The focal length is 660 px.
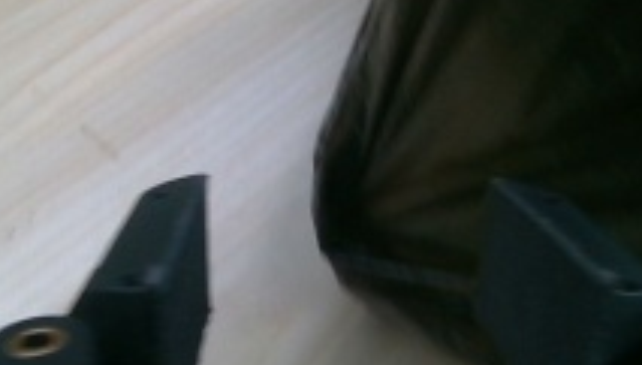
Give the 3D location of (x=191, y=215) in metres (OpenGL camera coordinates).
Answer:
(-0.019, -0.005, -0.093)

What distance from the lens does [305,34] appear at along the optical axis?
259 mm

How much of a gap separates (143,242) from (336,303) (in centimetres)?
12.2

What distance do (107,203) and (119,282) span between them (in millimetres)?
143

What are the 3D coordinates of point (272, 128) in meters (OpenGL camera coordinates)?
(-0.017, 0.019, -0.232)

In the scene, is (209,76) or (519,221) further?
(209,76)

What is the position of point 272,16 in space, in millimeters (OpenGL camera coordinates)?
(-20, 67, -263)

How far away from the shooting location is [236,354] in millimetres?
186

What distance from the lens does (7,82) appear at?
231 mm

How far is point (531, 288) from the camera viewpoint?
0.089 metres

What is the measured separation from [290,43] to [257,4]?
2.5 centimetres

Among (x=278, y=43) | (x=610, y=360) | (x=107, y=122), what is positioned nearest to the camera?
(x=610, y=360)

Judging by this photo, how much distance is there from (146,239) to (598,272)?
0.055 meters

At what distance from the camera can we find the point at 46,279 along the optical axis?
192mm

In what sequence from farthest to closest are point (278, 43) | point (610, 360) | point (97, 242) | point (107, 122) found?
1. point (278, 43)
2. point (107, 122)
3. point (97, 242)
4. point (610, 360)

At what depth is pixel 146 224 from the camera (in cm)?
8.8

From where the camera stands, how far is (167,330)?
2.95 inches

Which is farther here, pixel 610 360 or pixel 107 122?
pixel 107 122

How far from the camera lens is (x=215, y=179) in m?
0.218

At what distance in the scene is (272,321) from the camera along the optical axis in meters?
0.192

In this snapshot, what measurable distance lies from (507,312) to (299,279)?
0.364ft

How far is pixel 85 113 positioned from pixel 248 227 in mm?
74

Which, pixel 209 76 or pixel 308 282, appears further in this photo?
pixel 209 76
